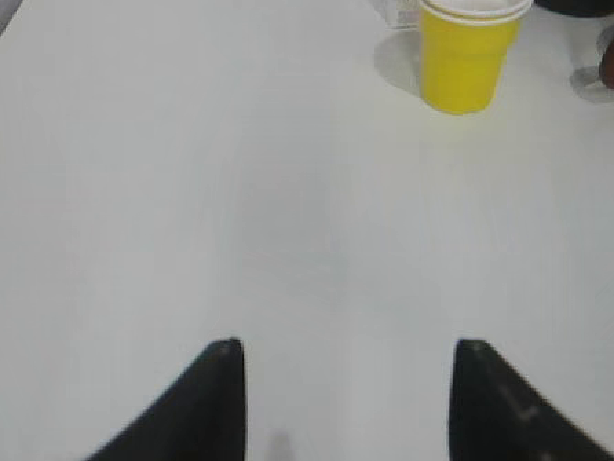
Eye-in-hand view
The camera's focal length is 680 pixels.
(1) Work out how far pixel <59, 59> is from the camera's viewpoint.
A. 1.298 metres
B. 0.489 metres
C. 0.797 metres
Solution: B
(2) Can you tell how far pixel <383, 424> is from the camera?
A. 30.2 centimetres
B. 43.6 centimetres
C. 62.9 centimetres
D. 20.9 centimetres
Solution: A
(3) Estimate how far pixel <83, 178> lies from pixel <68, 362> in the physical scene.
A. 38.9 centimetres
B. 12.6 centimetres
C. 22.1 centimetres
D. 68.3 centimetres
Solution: B
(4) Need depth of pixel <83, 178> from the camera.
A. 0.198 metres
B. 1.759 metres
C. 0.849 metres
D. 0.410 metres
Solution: D
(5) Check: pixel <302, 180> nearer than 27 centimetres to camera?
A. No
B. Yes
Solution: A
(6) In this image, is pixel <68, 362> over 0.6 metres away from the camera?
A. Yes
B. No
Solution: B
